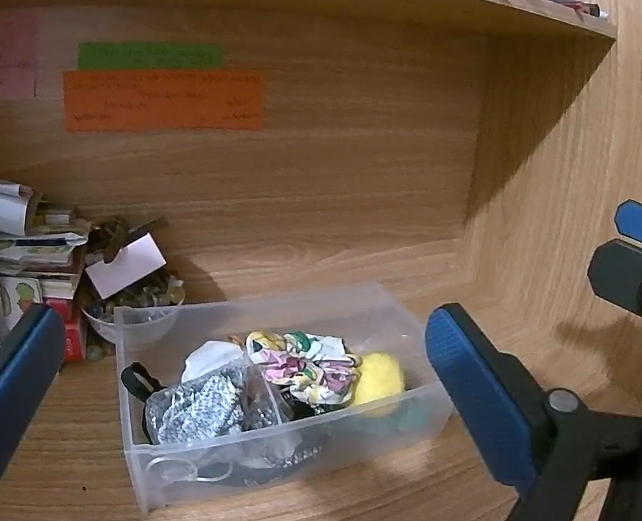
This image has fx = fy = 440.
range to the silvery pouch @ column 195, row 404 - 25.5 centimeters
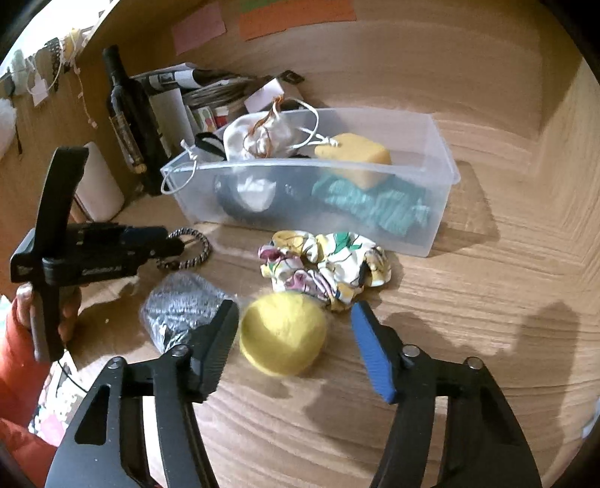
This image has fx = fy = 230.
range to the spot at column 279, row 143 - 20.1 centimeters
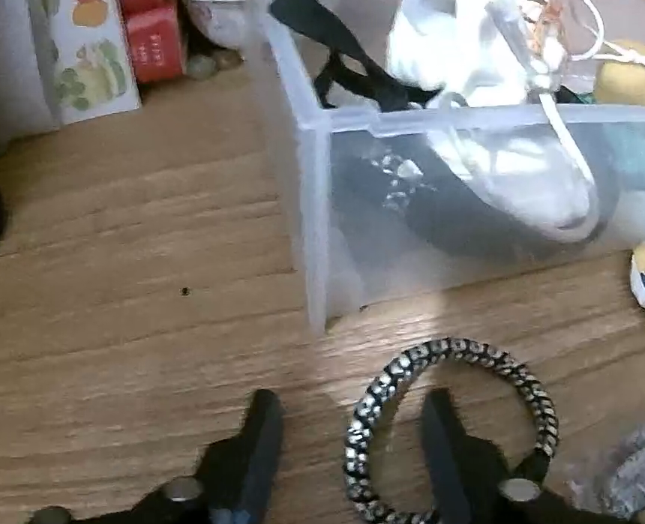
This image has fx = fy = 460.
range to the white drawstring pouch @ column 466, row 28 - 12.2 centimeters
